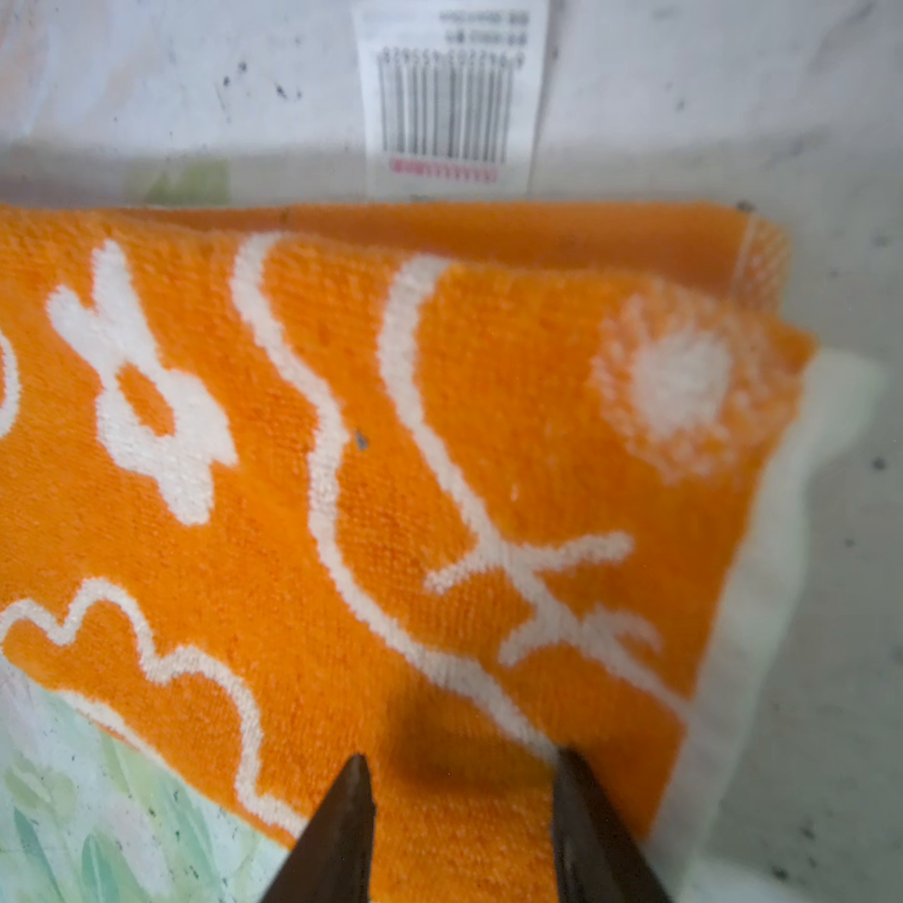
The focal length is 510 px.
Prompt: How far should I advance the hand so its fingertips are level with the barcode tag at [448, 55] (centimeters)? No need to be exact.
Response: 4 cm

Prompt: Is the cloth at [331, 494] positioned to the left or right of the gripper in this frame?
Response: left

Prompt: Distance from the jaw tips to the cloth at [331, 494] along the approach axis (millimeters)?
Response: 23 mm

